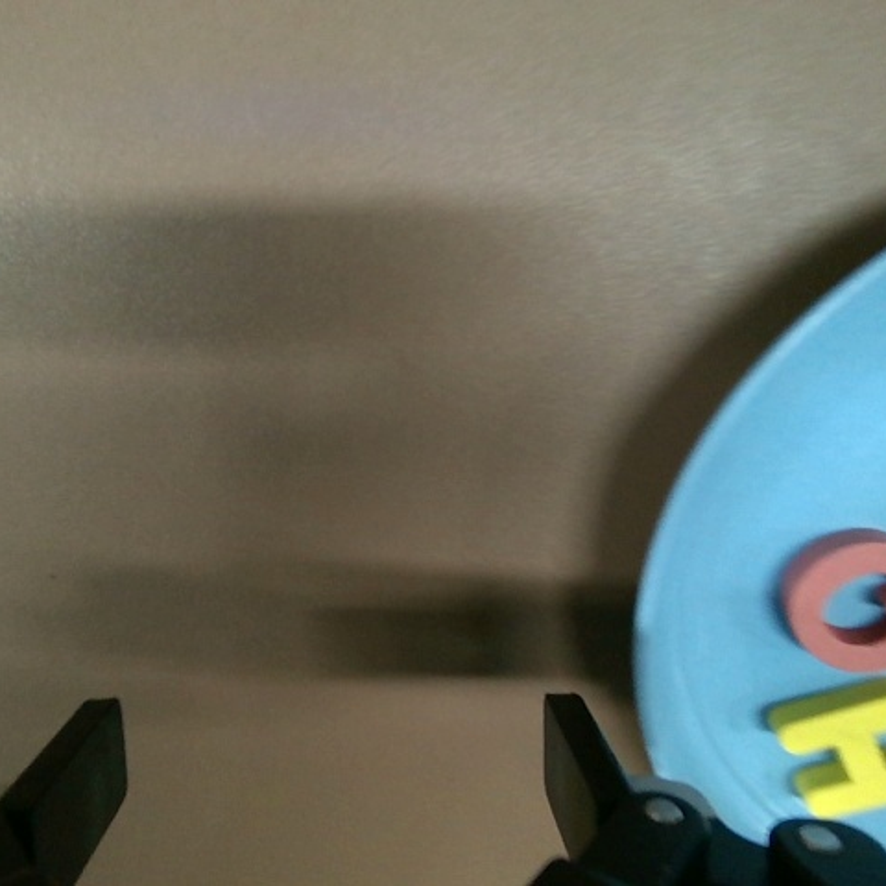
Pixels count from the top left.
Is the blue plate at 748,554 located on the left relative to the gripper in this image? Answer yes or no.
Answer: no
